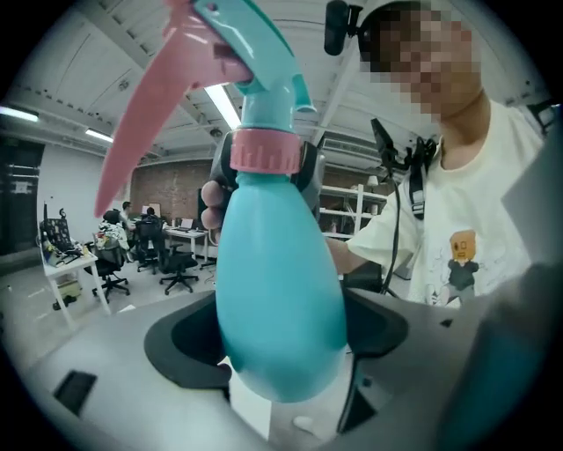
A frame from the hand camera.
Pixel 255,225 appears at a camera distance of 0.076 metres.
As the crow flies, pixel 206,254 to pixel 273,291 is 3.816 metres.
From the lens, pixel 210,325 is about 0.072 metres away.
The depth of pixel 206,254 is 3.243 metres.
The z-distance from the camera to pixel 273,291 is 0.066 metres.
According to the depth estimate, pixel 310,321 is 0.064 metres from the camera.
